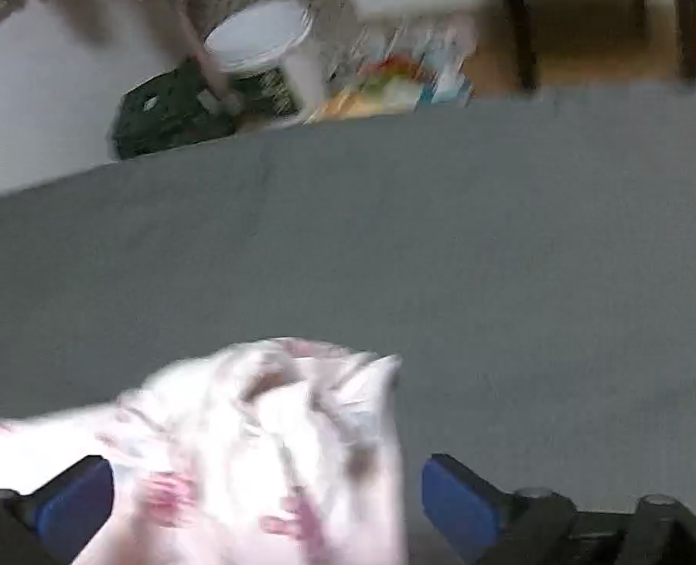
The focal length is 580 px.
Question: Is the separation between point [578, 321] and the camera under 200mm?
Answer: No.

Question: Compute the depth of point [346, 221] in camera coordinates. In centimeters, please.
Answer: Point [346, 221] sits about 39.2cm away.

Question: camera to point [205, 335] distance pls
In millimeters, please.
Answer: Maybe 367mm.

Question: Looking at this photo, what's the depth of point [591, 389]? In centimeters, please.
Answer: Approximately 26.9cm.

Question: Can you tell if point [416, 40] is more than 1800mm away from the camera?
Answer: No.

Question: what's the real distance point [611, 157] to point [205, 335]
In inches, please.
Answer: The distance is about 11.7in.

